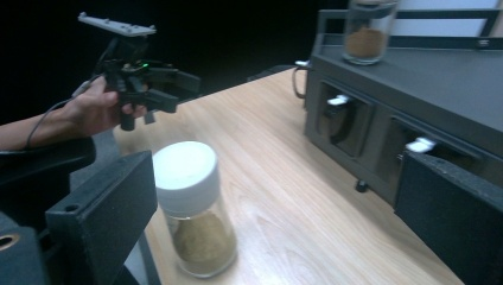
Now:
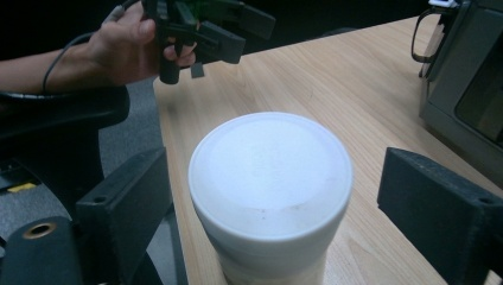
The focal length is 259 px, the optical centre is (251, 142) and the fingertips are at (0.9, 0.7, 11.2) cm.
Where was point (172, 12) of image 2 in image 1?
[127, 85]
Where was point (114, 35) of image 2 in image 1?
[87, 102]
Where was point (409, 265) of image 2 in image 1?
[292, 224]
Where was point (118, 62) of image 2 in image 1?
[87, 119]
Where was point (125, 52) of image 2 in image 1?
[93, 113]
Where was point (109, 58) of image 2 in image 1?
[82, 118]
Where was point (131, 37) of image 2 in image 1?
[99, 103]
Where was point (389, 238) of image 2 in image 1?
[282, 212]
